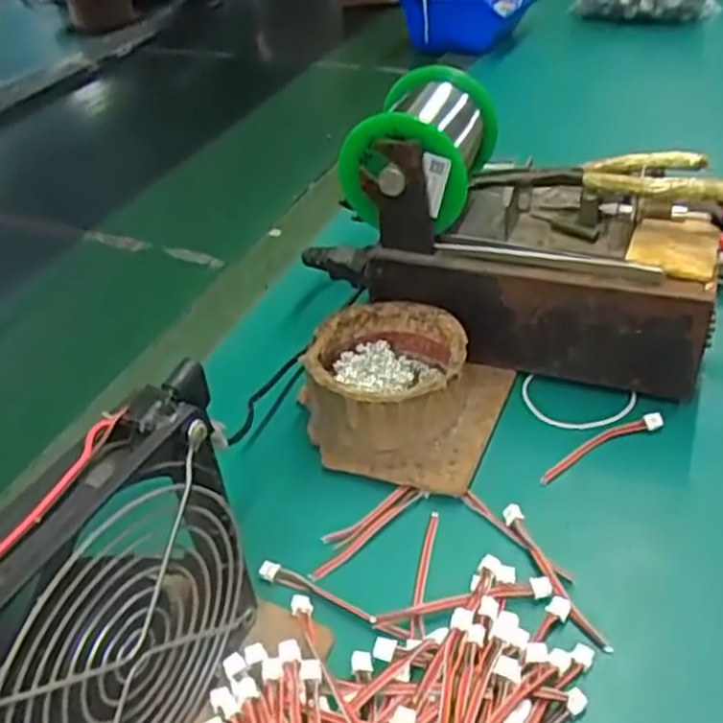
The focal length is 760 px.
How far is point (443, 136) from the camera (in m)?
0.391
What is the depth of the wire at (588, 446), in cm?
38.2
